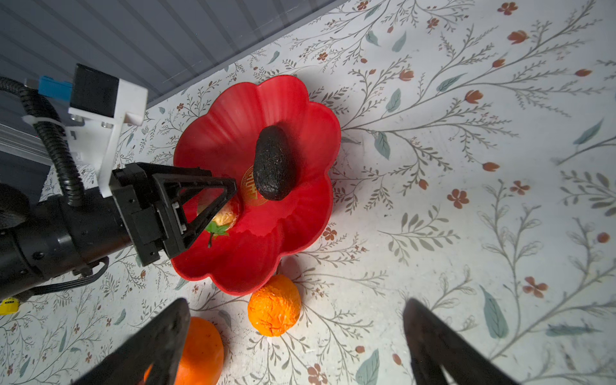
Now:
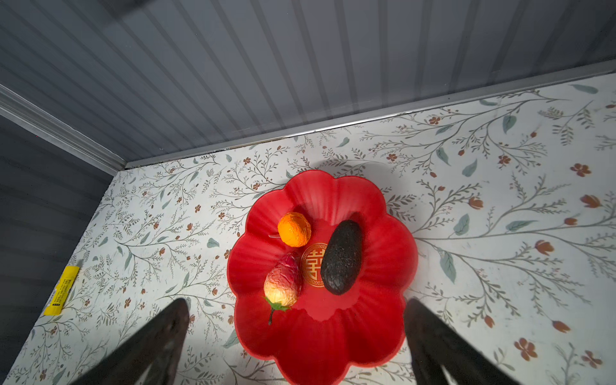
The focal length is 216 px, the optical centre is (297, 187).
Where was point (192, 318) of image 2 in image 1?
[143, 273]
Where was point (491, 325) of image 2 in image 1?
[425, 187]
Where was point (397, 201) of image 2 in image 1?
[330, 98]
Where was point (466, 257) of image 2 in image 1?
[399, 131]
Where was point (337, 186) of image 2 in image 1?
[261, 94]
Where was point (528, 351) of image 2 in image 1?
[461, 199]
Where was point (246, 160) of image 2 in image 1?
[180, 106]
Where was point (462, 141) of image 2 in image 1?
[391, 17]
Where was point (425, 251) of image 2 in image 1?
[360, 137]
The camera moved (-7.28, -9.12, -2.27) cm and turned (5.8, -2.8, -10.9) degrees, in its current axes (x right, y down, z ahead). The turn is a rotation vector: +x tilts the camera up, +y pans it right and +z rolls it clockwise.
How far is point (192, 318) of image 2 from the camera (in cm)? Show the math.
Match in image 1: (143, 273)
Lens distortion: small, but non-square pixels can throw off triangulation
Depth: about 36.2 cm
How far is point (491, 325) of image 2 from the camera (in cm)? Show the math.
Match in image 1: (425, 187)
Lens distortion: small, but non-square pixels can throw off triangulation
Depth: about 23.0 cm
